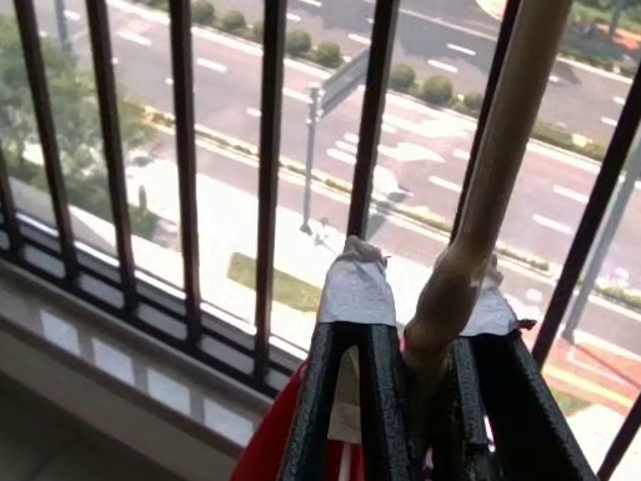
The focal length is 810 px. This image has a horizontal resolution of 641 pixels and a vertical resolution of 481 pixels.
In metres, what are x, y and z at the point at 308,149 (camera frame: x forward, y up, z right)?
(1.006, 0.111, -0.013)

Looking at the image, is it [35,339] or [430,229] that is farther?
[35,339]

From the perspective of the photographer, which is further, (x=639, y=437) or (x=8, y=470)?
(x=8, y=470)

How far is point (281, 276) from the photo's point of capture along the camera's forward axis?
3.818ft

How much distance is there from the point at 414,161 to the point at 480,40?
0.169 m

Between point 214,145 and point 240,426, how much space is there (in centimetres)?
43.3

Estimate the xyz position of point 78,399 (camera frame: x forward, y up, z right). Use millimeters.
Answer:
(1459, -288, -438)

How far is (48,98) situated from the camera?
122.4cm

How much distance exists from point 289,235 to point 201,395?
1.124 feet

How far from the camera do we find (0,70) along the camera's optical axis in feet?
4.133

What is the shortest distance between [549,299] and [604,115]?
237mm

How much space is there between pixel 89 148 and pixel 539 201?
28.04 inches

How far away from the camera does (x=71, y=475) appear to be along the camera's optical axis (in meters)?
1.490

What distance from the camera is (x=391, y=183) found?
96.1 cm

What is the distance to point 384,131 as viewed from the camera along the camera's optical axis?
36.46 inches

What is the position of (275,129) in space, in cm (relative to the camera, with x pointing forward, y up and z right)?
(100.0, 13.4, -5.3)

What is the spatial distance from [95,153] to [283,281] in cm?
35.7

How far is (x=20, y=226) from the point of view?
1.467 metres

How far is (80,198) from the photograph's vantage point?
52.90 inches

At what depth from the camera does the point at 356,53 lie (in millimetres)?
897
